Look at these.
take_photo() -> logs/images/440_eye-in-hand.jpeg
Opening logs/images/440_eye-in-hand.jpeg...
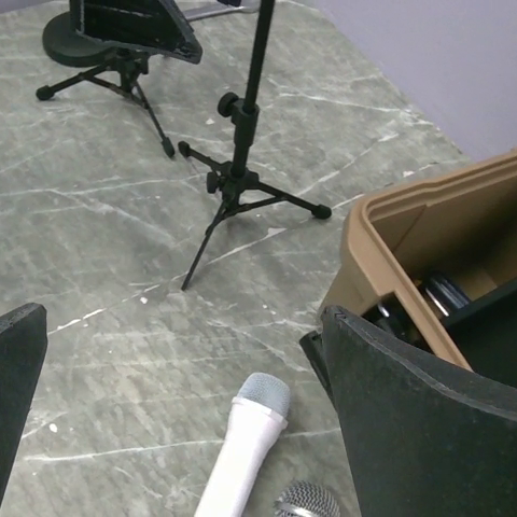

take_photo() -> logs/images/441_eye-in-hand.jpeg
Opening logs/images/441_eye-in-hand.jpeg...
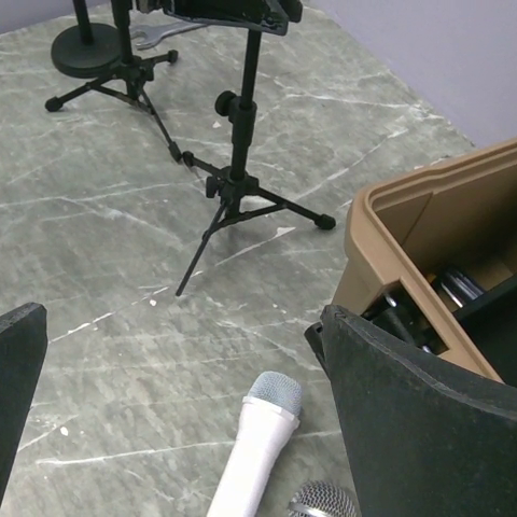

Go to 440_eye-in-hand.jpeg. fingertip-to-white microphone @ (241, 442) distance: 26.2 centimetres.
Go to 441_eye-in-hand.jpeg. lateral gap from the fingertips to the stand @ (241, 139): 4.1 centimetres right.
